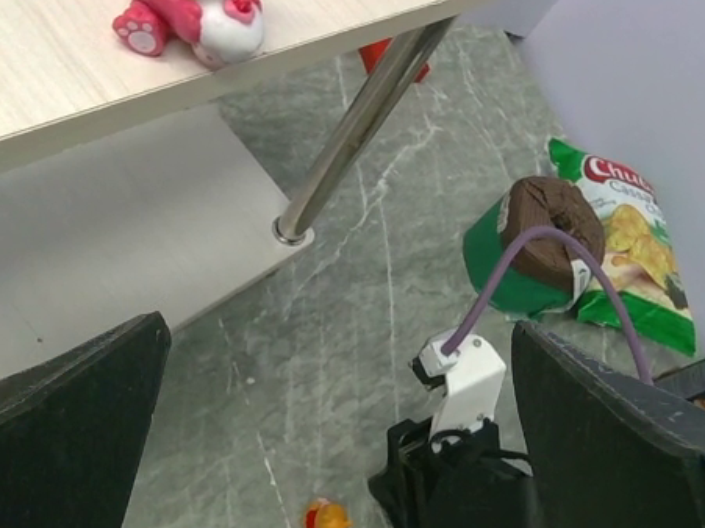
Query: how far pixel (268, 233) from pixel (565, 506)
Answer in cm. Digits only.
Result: 43.3
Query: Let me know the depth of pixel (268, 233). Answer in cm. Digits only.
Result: 52.2
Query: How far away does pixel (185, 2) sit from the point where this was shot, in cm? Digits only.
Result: 17.6
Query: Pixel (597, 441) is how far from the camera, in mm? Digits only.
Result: 94
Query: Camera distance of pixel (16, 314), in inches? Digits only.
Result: 16.1
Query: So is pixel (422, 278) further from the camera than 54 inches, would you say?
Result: no
